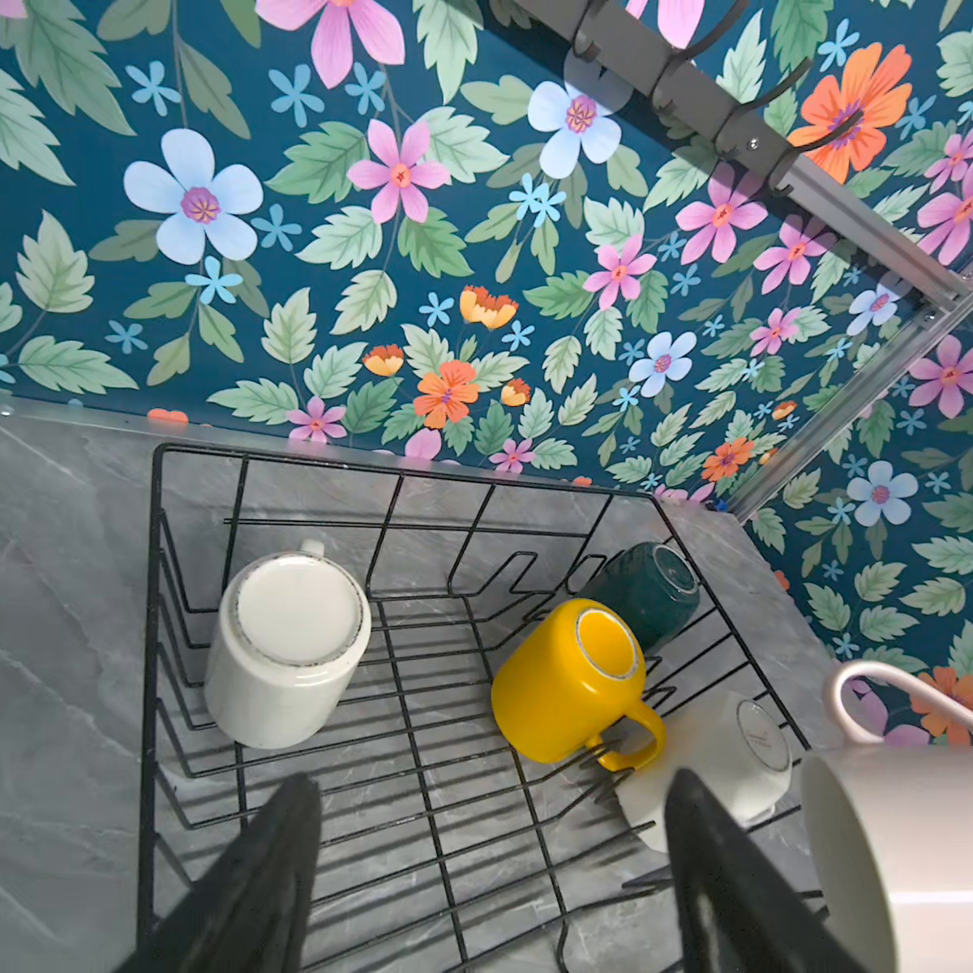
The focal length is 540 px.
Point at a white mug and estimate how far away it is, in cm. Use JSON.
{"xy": [293, 630], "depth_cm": 29.8}
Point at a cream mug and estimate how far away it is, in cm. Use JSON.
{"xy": [725, 735], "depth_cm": 36.2}
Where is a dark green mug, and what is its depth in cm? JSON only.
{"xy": [644, 582], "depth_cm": 43.7}
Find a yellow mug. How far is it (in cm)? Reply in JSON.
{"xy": [573, 677], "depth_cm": 35.6}
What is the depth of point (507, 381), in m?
0.604
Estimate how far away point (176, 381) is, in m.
0.477
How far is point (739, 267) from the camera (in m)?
0.593
